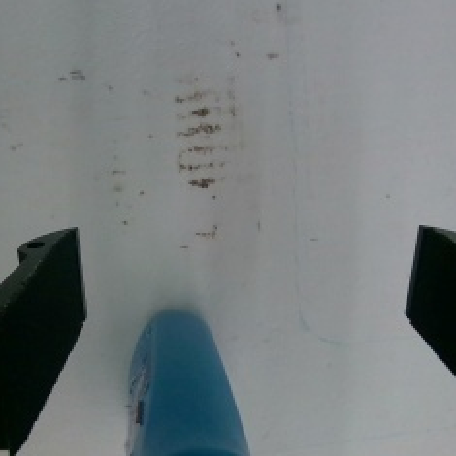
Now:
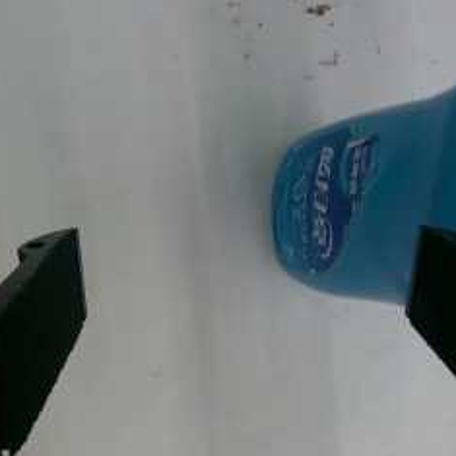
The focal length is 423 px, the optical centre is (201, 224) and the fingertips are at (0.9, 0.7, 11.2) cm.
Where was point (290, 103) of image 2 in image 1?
[163, 270]
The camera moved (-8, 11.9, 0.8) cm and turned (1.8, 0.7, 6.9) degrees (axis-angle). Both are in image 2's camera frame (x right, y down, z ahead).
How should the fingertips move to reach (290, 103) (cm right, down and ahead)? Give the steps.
Same point in image 1: (163, 270)
Lens distortion: small
With the camera's turn undone = (163, 270) rotated by (-1.8, -0.7, -6.9) degrees = (164, 288)
Shift in y = 288 - 103 = 185 px
Pixels from centre = 288 - 224 = 64 px
Depth = (focal length · move down - pixels from centre · move ahead) / shift = (423 · 11.9 - 64 · 0.8) / 185 = (5033.7 - 51.2) / 185 = 4982.5 / 185 = 26.9 cm
Right of the camera = (x - centre x) · depth / focal length = (290 - 201) · 26.9 / 423 = 5.7 cm
Down from the camera = (y - centre y) · depth / focal length = (103 - 224) · 26.9 / 423 = -7.7 cm
Offset = (right, down, depth) - fingertips = (5.7, -7.7, 26.9) - (0.9, 0.7, 11.2) = (4.8, -8.4, 15.7) cm
Between the fingers? no
